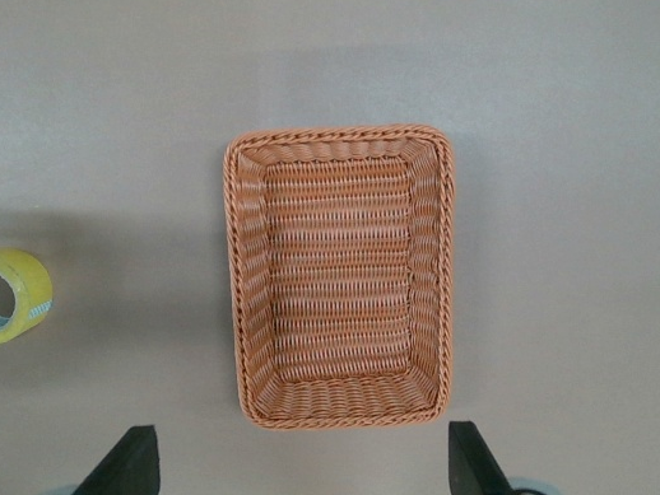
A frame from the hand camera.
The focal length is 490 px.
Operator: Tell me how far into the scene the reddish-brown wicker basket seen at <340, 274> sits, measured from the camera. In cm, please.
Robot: Somewhere near 60.4 centimeters.
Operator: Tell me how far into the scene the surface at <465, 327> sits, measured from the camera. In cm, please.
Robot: Maybe 61.5 centimeters.
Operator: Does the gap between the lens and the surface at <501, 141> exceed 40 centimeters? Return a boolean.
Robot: true
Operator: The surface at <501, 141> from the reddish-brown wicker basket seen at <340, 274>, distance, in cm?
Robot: I'd say 24.7 centimeters.
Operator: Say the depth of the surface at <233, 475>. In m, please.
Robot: Estimated at 0.649 meters.
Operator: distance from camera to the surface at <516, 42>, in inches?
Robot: I'd estimate 22.0 inches.
